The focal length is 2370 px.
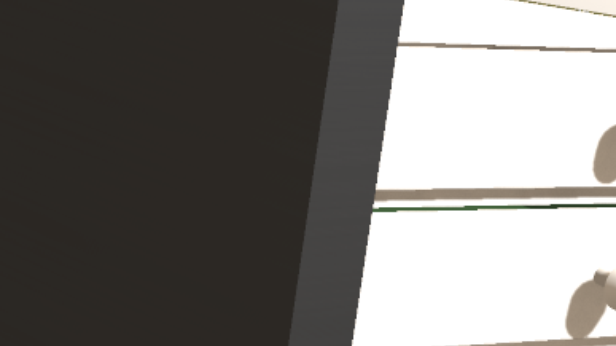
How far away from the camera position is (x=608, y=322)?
1290 mm

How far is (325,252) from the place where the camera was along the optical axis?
1.678 feet

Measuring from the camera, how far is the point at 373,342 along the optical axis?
1.199 metres

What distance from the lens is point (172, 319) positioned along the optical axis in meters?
0.538

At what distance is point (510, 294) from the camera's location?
1.243 meters
